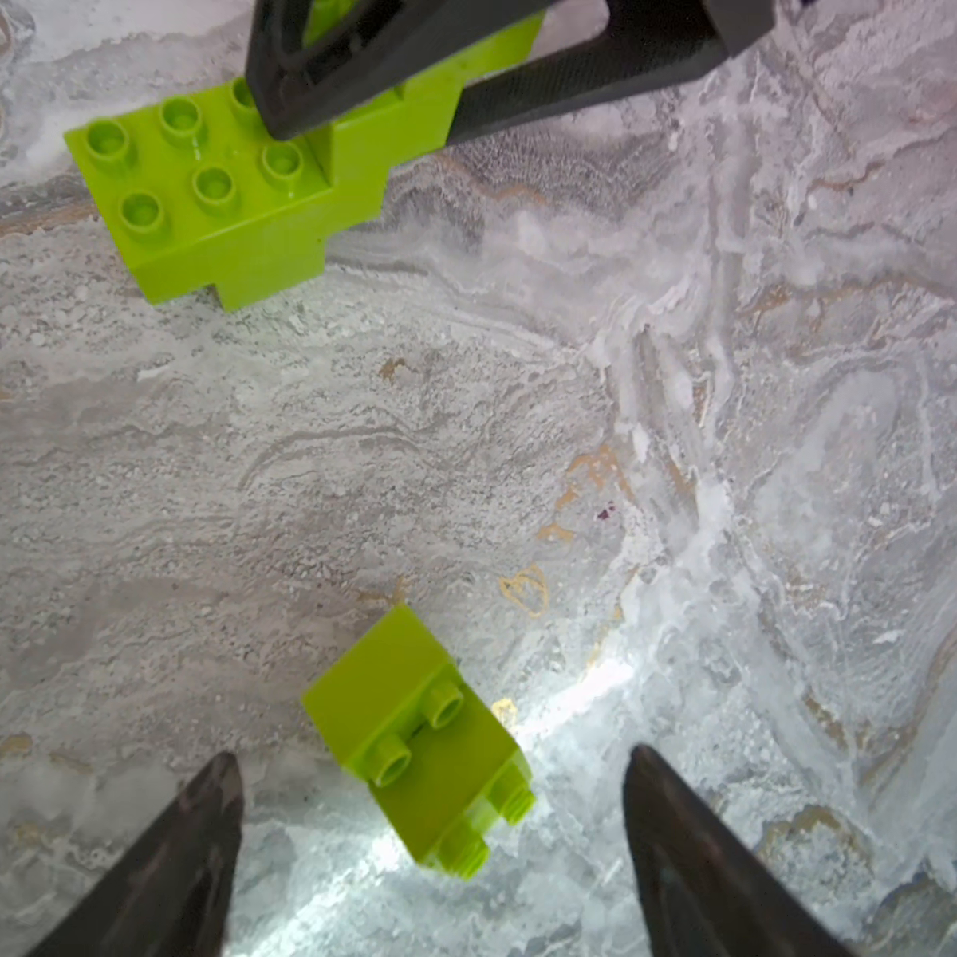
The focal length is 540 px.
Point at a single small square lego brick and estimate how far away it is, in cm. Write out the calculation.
Location: (419, 747)
Endpoints: (370, 791), (483, 703)
Size in the image = sqrt((483 - 370)**2 + (791 - 703)**2) = 143 px
Actual size ~ 3.1 cm
Distance from the camera = focal length * actual size / size in the image = 540 * 3.1 / 143 = 11.7 cm
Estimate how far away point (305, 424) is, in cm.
15.7
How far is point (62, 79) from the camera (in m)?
0.155
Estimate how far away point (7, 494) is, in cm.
13.8
